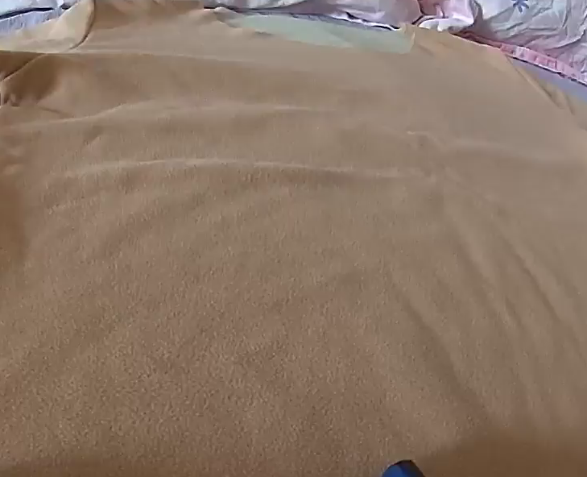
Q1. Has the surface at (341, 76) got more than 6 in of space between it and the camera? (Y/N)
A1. Y

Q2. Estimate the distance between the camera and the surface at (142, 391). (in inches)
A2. about 4.6 in

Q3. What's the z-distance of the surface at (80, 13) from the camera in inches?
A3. about 13.3 in

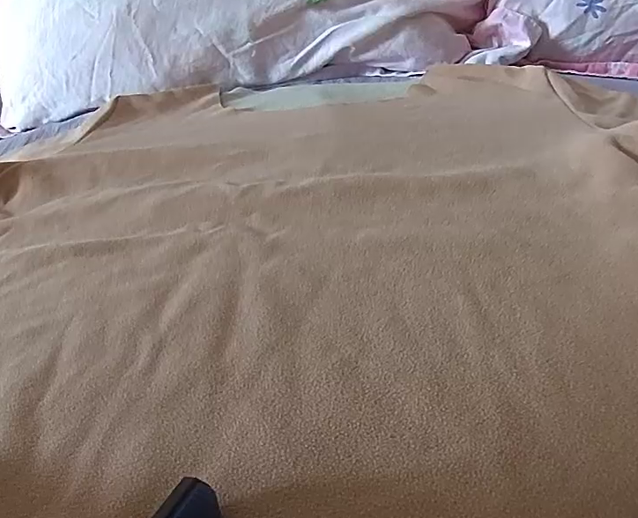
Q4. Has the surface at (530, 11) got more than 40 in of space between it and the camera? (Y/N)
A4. N

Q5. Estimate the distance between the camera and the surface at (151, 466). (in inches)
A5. about 5.5 in

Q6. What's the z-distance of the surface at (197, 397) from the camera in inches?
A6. about 6.2 in

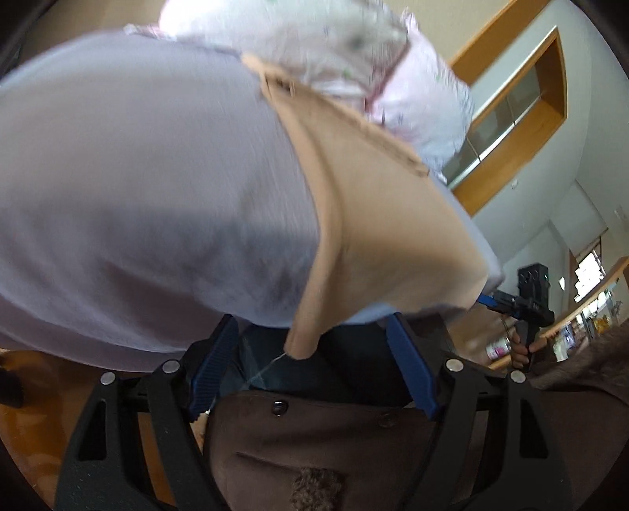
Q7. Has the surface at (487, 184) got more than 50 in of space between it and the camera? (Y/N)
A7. Y

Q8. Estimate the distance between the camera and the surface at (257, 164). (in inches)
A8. about 4.4 in

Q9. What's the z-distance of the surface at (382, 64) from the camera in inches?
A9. about 17.0 in

